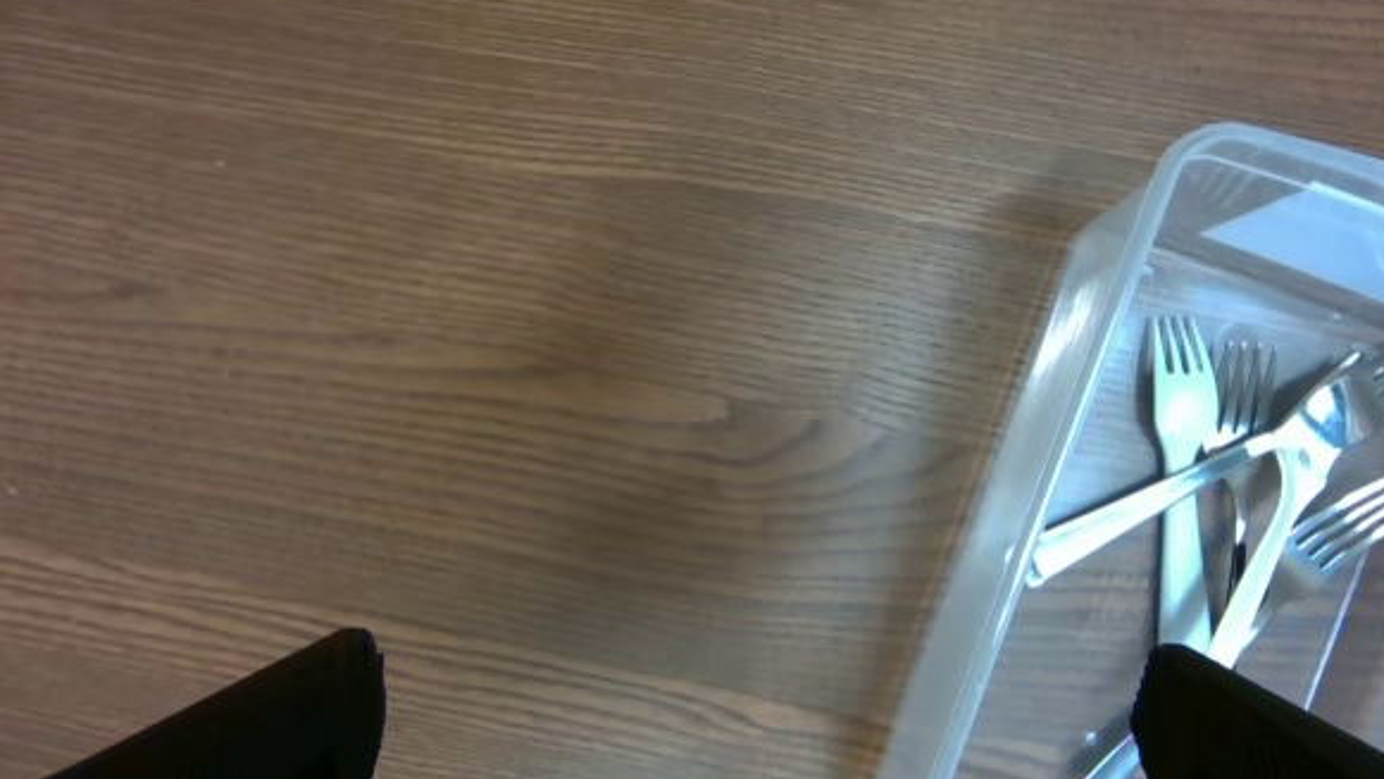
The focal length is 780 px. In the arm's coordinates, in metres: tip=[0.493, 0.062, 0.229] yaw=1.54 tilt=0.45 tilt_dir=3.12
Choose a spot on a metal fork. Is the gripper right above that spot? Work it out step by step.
Metal fork: at (1337, 534)
Going straight down, the gripper lands at: (766, 473)
Error right in the image ≈ 0.242 m
Error up in the image ≈ -0.022 m
Image right, in the arm's axes = (cos(yaw), sin(yaw)) = (cos(1.54), sin(1.54)) = (0.031, 1.000)
Image up, in the arm's axes = (-sin(yaw), cos(yaw)) = (-1.000, 0.031)
Move = error right * image right + error up * image up = 0.242 * (0.031, 1.000) + (-0.022) * (-1.000, 0.031) = (0.030, 0.241) m
Target = tip + move = (0.493, 0.062) + (0.030, 0.241) = (0.523, 0.303) m
Length of the move = sqrt(0.030^2 + 0.241^2) = 0.243 m
Lined up (within 0.02 m)? 0.243 >= 0.02, so no
